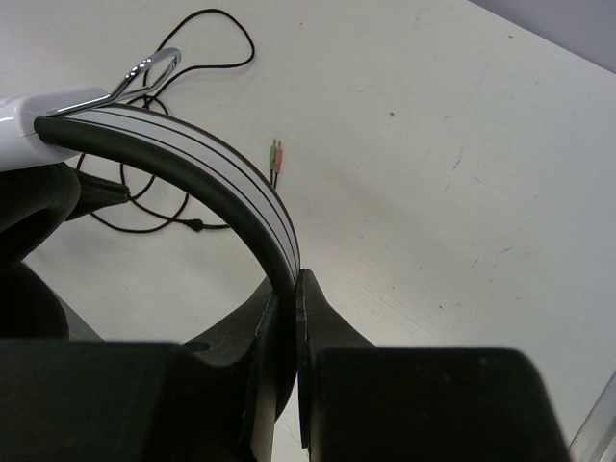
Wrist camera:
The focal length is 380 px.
Please tell me the depth of point (x=393, y=210) as seen from the camera.
Options: 206 mm | 491 mm | 318 mm
491 mm
Based on this photo, what's the distance between point (x=393, y=210) and point (x=497, y=253)?
Options: 68 mm | 138 mm | 280 mm | 568 mm
138 mm
What's the camera's distance to point (x=497, y=253)?
Options: 968 mm | 464 mm
464 mm
Could you figure out which of point (x=563, y=329) and point (x=467, y=397) is farther away?
Options: point (x=467, y=397) | point (x=563, y=329)
point (x=563, y=329)
